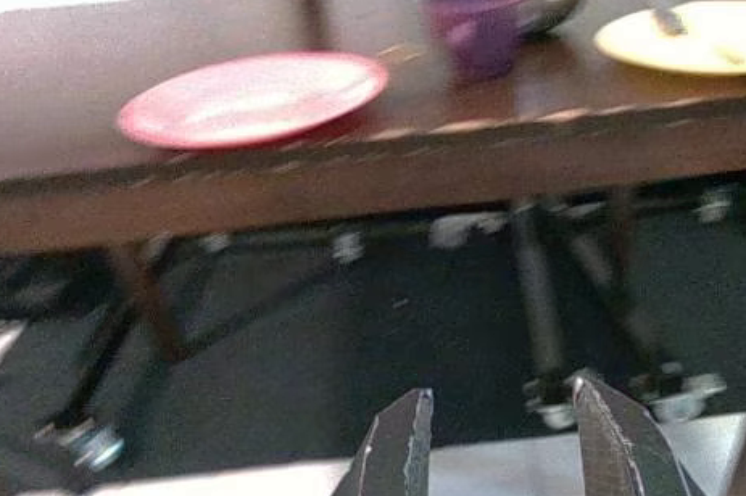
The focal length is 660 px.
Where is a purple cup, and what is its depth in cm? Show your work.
Location: (484, 41)
Endpoints: (439, 39), (516, 23)
Span in pixels = sqrt((516 - 439)^2 + (39 - 23)^2) = 79 px
Actual span ≈ 6.8 cm
Depth = focal length * actual span / span in pixels = 660 * 6.8 / 79 = 56.8 cm
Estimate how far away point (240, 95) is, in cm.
58.3
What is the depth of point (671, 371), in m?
1.071
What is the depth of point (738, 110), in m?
0.501
